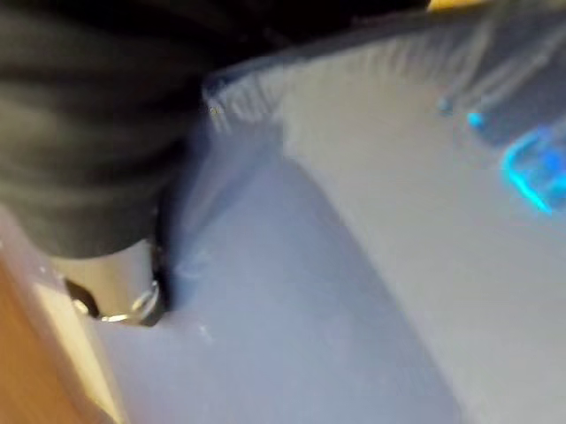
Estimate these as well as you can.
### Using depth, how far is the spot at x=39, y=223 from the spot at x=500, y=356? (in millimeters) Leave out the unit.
132

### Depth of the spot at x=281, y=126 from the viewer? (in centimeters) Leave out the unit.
7.4

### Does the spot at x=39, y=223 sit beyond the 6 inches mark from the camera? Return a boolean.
False

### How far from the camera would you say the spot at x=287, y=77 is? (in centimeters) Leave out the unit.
6.9

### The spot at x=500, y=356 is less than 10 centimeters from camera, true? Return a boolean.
True

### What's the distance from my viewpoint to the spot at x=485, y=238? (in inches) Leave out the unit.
2.4

